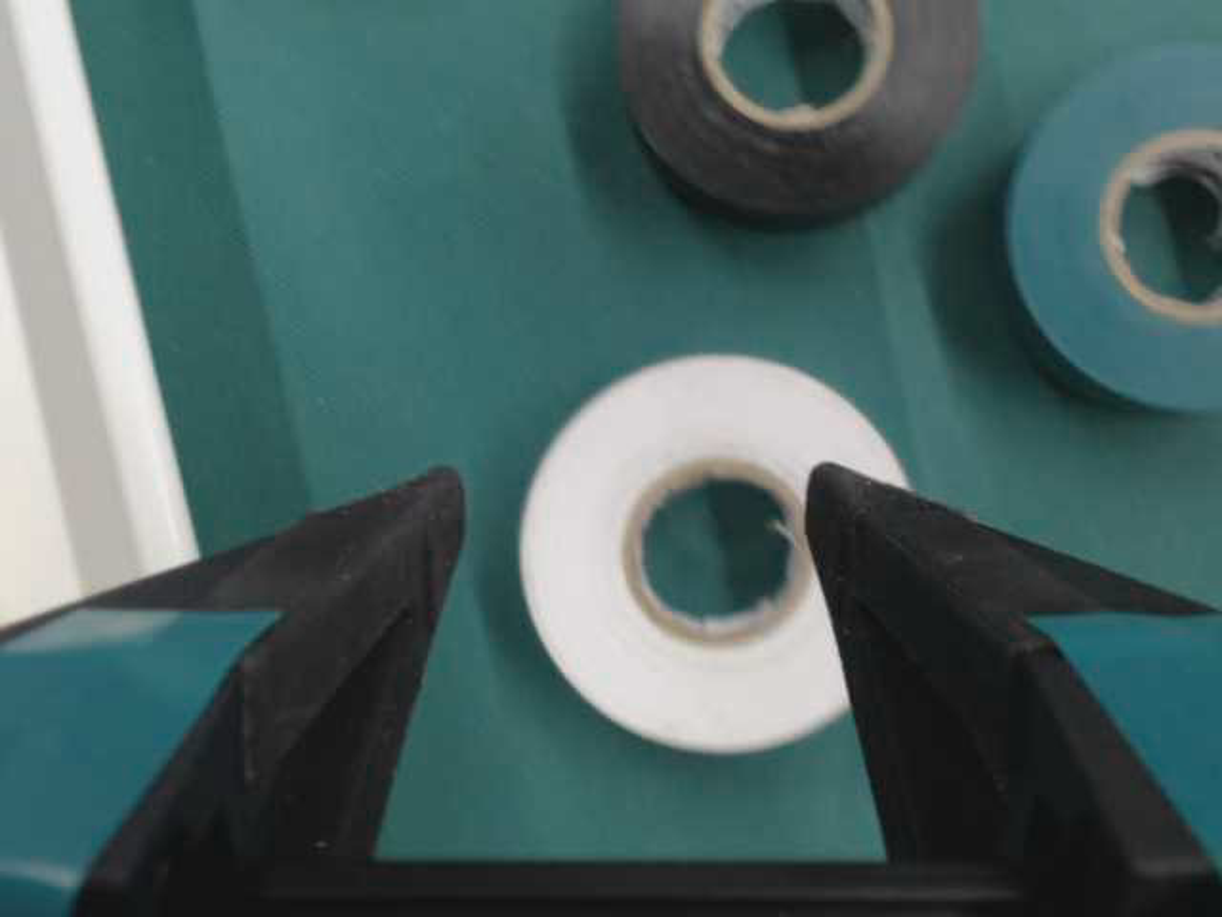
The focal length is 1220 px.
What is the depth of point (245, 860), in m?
0.093
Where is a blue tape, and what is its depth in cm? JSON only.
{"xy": [1110, 342], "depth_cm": 22.9}
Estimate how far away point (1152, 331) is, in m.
0.229
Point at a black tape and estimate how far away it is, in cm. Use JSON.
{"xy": [812, 167], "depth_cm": 23.5}
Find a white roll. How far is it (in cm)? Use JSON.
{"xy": [753, 682], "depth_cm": 23.1}
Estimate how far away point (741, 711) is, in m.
0.231
